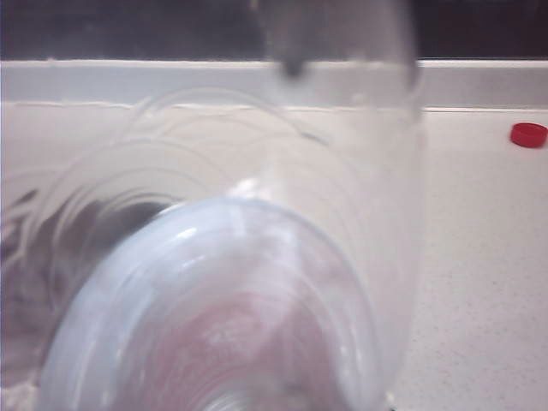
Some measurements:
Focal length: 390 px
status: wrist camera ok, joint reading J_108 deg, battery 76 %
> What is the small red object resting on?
The small red object is on a pale speckled surface.
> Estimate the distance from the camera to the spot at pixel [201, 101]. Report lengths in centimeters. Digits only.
48.8
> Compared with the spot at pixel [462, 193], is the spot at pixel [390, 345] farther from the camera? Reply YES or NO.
NO
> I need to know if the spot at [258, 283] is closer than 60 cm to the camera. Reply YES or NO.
YES
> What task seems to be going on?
The gripper seems to be handling or reaching for a clear, rounded object, though the exact task isn't certain.
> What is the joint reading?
The joint reading is J_108 deg.
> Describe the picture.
A blurry close-up shows a clear, rounded object with circular ridges in front of a pale speckled surface, with a small round red object at the right and a dark strip along the top.
